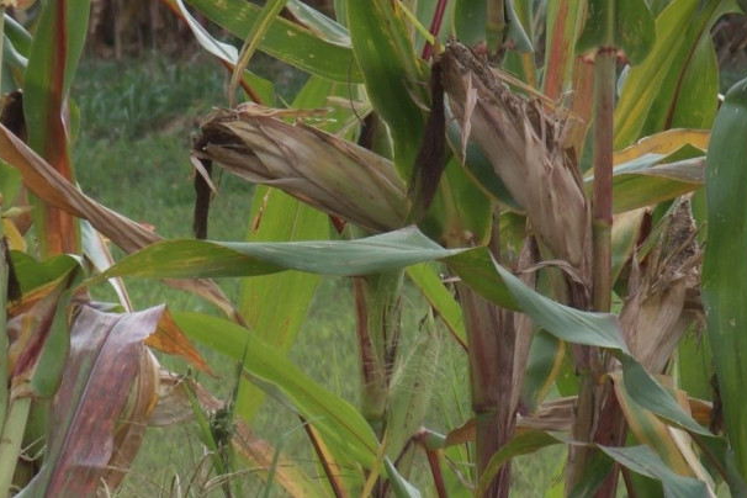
To fit around the dried husk at [522, 153], the fingers should spread 7 centimetres.
Along its longest axis, the dried husk at [522, 153] measures 24 centimetres.
